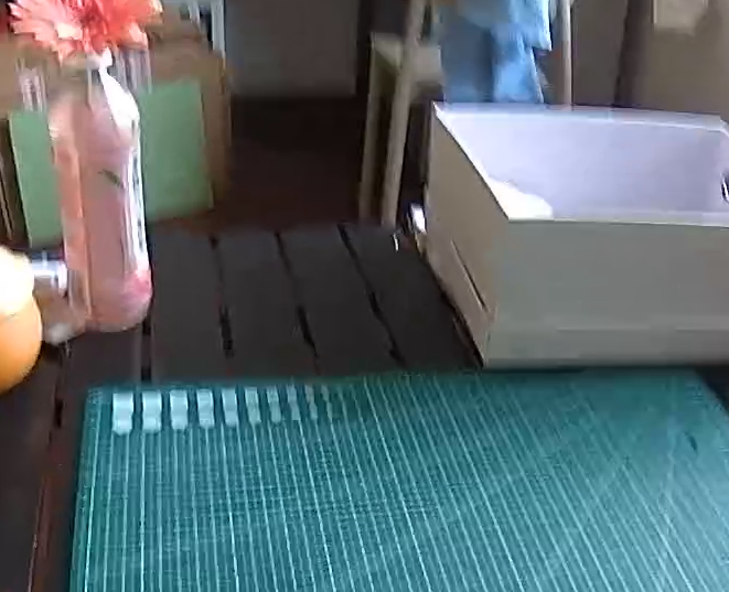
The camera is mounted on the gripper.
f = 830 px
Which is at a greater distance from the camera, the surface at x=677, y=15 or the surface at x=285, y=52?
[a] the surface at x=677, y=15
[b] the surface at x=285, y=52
[b] the surface at x=285, y=52
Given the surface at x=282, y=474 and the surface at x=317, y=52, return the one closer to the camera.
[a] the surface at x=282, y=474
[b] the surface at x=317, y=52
[a] the surface at x=282, y=474
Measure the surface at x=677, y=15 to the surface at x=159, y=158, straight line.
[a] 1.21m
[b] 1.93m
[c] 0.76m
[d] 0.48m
[a] 1.21m
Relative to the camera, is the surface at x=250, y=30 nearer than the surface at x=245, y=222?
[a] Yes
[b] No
[b] No
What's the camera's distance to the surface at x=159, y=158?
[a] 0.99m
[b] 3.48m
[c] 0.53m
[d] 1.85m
[d] 1.85m
